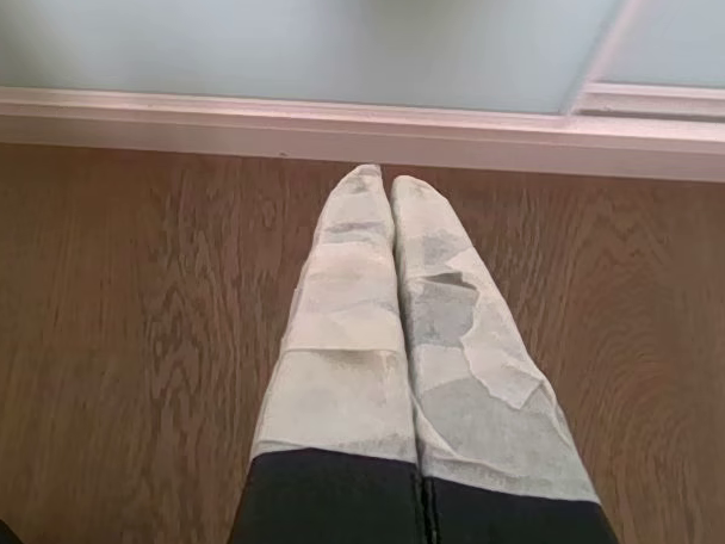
Question: Guess how far the point at column 292, row 38 is from the lens. Answer in millimetres. A rough figure will do. Tell me briefly.
Answer: Roughly 638mm from the viewpoint.

Question: what's the real distance the point at column 377, row 127 to the point at column 637, row 486
Answer in millimetres. A rough figure will do. Tell me briefly.
Answer: roughly 412mm

Question: Based on this photo, what's the distance between the point at column 491, row 44 and the point at column 599, row 426? Answer in millimetres. A rough figure will do. Tell me briefly.
Answer: Roughly 364mm in a straight line.

Question: Give me the range from the camera to the point at column 599, row 426. Answer in millimetres. A rough figure will do. Tell me briefly.
Answer: 738mm.

